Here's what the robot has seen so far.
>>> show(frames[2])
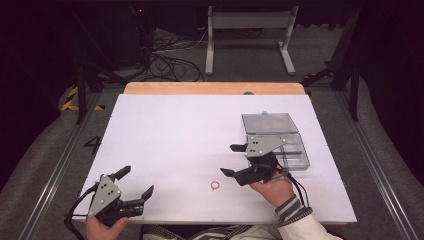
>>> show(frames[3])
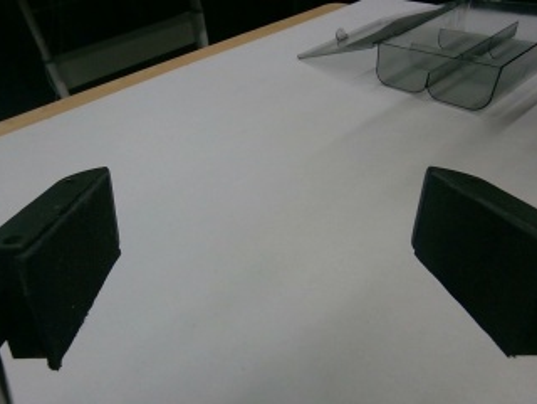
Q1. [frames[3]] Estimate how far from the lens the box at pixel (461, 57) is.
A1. ~13.6 inches

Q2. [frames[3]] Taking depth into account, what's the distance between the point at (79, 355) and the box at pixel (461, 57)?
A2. ~15.3 inches

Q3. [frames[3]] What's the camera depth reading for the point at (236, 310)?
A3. ~8.5 inches

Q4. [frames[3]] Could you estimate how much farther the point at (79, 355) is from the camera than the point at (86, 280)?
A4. ~4.7 inches

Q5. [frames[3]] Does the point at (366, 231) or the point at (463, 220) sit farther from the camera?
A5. The point at (366, 231)

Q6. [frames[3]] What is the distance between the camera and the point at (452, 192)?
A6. ~3.2 inches

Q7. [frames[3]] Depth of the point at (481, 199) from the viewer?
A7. ~2.9 inches

